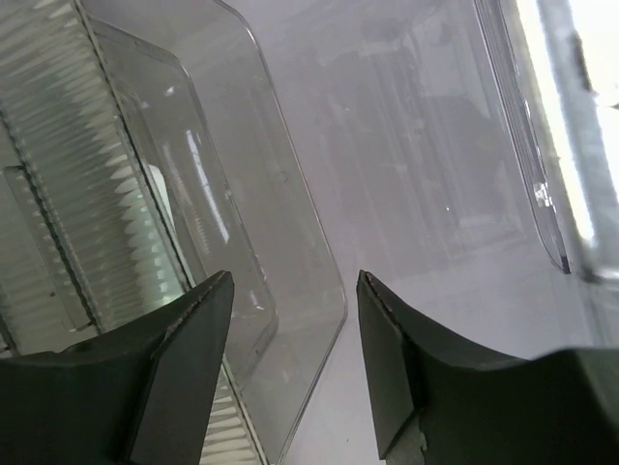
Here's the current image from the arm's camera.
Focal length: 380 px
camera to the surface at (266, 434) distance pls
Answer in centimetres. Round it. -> ~16 centimetres
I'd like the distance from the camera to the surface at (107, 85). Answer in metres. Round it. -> ~0.13 metres
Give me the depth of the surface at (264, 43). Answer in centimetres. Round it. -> ~29 centimetres
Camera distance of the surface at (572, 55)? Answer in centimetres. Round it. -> ~23 centimetres
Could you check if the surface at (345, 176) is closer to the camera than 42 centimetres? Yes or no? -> yes
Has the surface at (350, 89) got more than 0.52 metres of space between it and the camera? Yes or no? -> no
